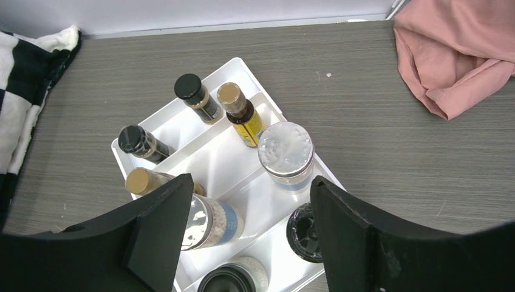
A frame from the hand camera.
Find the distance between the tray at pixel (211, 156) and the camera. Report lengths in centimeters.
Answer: Roughly 44.4 centimeters from the viewpoint.
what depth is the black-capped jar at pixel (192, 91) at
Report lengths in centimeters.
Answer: Its depth is about 36.4 centimeters.
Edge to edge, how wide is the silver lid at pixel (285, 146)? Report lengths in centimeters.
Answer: Looks like 5.5 centimeters.
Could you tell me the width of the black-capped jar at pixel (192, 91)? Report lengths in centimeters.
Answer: That'd be about 3.6 centimeters.
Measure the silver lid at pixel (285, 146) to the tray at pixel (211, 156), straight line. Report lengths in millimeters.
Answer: 206 millimeters
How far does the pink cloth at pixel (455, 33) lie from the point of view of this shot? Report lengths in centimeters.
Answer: Approximately 35.9 centimeters.
